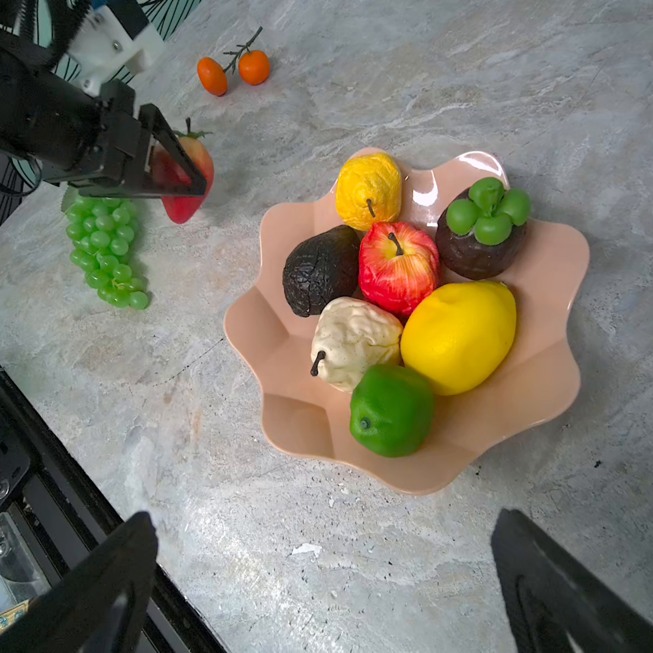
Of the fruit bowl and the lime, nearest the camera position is the lime.
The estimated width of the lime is 50 millimetres.
